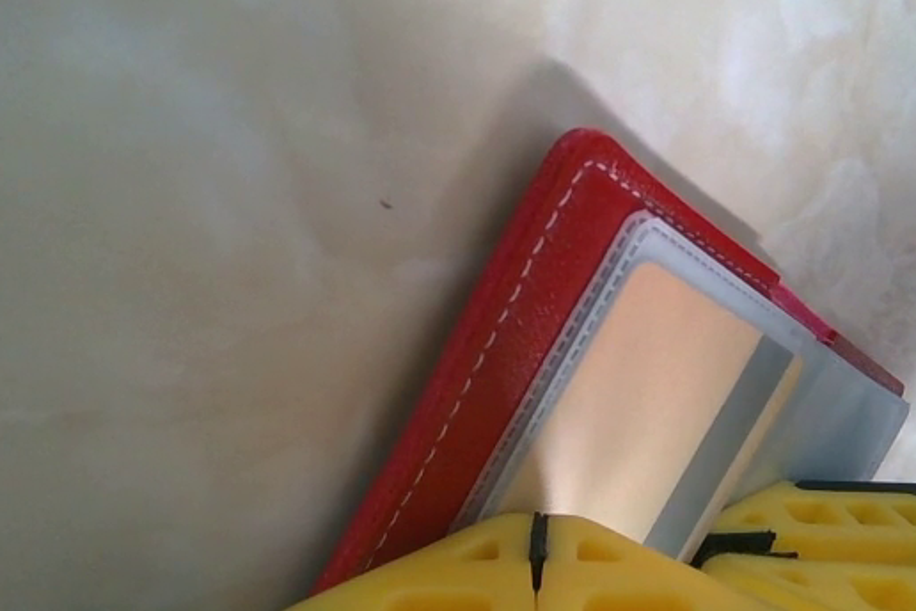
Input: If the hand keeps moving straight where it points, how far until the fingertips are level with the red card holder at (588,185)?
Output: 0.6cm
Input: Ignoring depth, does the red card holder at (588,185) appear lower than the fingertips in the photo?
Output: no
